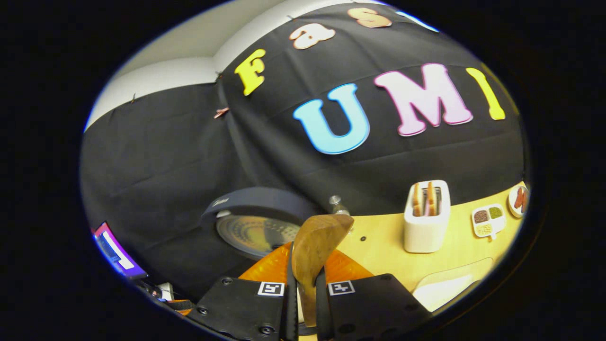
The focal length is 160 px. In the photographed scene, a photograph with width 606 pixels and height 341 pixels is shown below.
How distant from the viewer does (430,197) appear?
0.274 m

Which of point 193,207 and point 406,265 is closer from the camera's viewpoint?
point 406,265

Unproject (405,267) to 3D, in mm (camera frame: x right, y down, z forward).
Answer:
(293, 310, 282)

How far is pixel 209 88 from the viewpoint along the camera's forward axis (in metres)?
0.887

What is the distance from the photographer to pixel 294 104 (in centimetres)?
70.1

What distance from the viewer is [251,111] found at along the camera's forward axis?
0.817 m

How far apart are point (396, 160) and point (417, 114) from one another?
0.746ft

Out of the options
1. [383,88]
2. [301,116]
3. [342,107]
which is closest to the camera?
[383,88]

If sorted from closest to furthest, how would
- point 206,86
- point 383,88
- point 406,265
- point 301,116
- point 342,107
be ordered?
1. point 406,265
2. point 383,88
3. point 342,107
4. point 301,116
5. point 206,86

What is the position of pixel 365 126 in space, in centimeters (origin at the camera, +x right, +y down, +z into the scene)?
(24.4, -21.5, 54.4)

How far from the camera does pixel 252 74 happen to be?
2.302 ft

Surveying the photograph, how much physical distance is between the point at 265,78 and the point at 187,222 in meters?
1.117

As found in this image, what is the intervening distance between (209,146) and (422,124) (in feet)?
4.190

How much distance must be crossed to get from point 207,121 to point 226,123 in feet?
0.654

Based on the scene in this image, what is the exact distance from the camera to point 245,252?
17.16 inches

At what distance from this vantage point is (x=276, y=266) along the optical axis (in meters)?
0.089

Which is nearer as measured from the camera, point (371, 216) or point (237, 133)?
point (371, 216)

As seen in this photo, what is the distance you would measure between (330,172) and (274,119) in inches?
17.75

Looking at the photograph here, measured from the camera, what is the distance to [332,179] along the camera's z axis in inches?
29.10

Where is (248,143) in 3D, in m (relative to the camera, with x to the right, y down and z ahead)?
(-0.361, -0.224, 0.919)

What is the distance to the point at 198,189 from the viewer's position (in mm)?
863

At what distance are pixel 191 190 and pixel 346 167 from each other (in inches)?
38.95

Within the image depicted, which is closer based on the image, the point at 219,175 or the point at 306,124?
the point at 306,124
